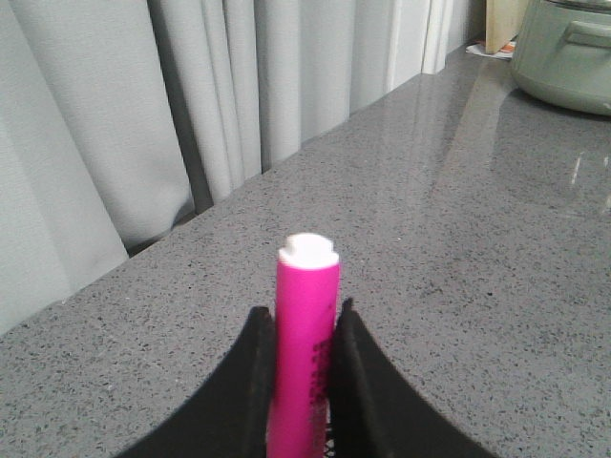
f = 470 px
Need the closer of the surface at column 183, row 100 and the surface at column 284, row 155 to the camera.
=> The surface at column 183, row 100
What's the distance to the surface at column 176, row 52 from the camera position? Roughly is fine.
=> Approx. 38 cm
distance from camera to the surface at column 168, row 200? Roughly is fine.
=> Approx. 43 cm
Where along the depth axis is the surface at column 362, row 46, counting from the camera? Roughly is fine.
=> Approx. 64 cm
